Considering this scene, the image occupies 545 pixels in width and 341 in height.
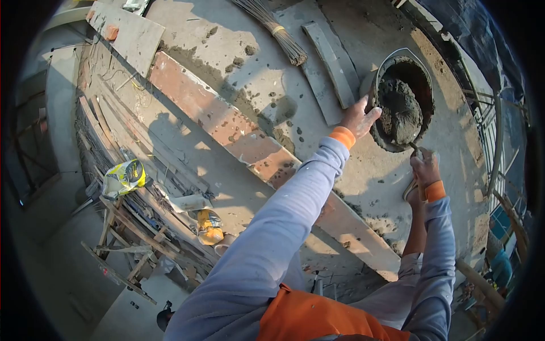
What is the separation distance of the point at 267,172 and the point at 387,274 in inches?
34.40

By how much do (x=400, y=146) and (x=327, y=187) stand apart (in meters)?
0.278

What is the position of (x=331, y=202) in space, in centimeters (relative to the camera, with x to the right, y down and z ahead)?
(19.4, 10.4, 55.2)

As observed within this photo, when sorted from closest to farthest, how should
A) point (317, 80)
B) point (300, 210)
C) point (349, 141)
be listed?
1. point (300, 210)
2. point (349, 141)
3. point (317, 80)

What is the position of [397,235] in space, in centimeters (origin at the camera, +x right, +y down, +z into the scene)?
(63.2, 32.6, 67.5)

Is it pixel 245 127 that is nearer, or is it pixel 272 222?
pixel 272 222

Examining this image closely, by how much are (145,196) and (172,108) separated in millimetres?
1065

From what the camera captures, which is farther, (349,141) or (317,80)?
(317,80)

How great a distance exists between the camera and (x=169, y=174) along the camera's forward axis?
4.278ft

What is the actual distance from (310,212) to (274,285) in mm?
154

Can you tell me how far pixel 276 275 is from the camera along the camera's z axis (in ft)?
0.712

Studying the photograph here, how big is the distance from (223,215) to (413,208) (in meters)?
1.331

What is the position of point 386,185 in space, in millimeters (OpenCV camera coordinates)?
(455, 58, 593)

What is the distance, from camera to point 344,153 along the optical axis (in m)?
0.326

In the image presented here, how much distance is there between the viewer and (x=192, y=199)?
133.2cm

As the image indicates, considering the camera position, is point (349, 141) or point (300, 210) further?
point (349, 141)

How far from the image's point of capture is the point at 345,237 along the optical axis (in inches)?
25.20

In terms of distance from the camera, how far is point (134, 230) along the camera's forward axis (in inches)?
52.84

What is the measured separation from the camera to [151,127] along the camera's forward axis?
4.067ft

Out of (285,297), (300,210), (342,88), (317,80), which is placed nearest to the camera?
(285,297)

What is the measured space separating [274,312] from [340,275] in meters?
1.614

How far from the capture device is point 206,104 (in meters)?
0.555

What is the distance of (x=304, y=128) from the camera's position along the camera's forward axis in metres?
0.592
